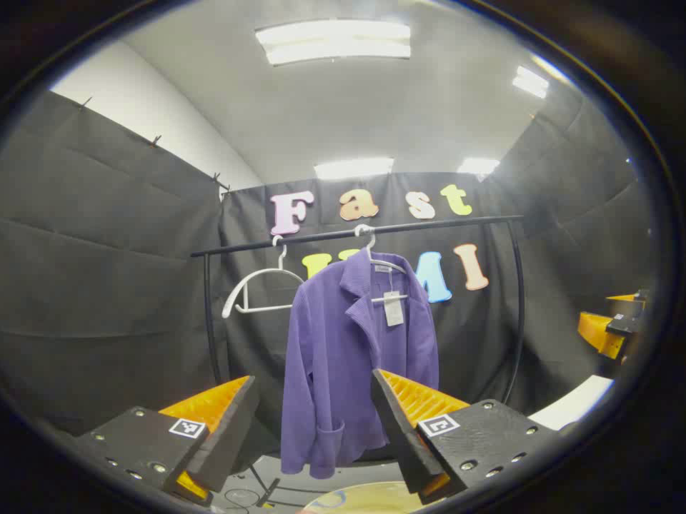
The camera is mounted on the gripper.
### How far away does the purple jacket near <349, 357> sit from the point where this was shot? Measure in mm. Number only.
440

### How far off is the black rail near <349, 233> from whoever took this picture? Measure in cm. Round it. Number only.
56

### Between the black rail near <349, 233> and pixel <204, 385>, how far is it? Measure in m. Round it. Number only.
1.06

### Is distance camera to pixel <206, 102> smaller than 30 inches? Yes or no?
no

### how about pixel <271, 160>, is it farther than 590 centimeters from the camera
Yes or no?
no

